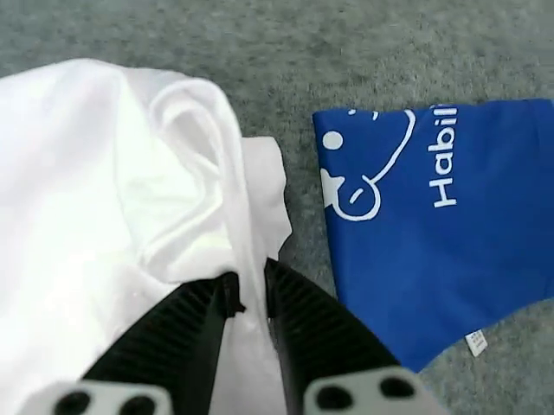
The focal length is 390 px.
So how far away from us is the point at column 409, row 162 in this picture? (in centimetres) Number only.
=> 22.9
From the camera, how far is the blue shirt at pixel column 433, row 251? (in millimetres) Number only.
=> 231
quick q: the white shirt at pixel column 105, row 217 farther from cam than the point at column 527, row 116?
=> No.
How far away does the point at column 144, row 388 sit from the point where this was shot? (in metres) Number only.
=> 0.073
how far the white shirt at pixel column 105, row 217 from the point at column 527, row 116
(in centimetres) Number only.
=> 26.2
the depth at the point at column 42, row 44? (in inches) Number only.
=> 7.6
